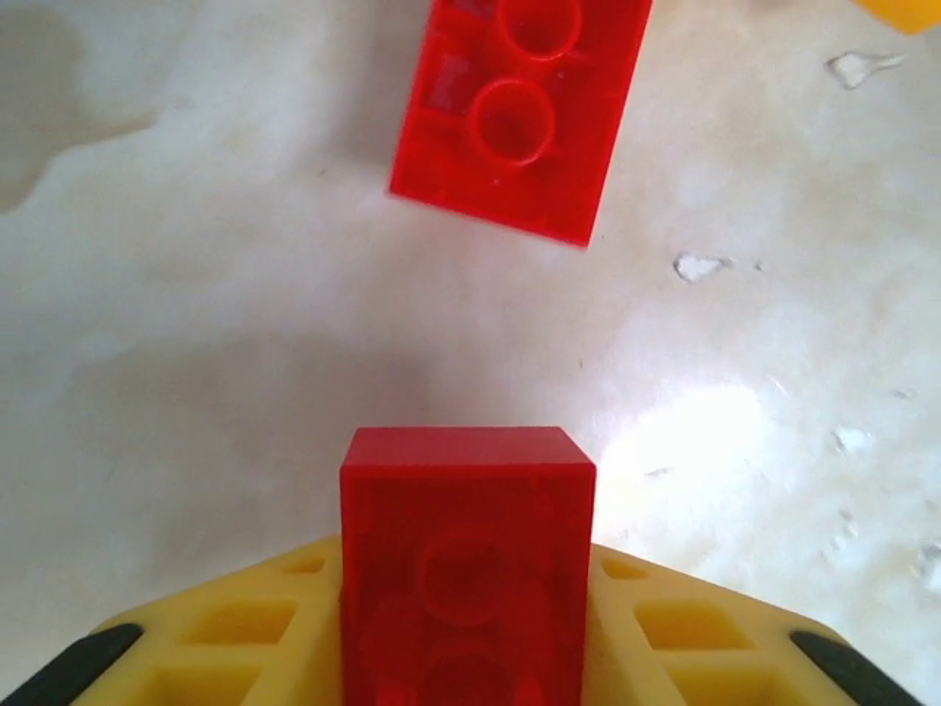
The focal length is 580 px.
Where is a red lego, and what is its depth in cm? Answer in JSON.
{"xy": [468, 521], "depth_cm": 7.2}
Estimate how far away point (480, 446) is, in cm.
7.9
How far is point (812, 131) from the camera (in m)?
0.117
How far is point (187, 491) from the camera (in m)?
0.108
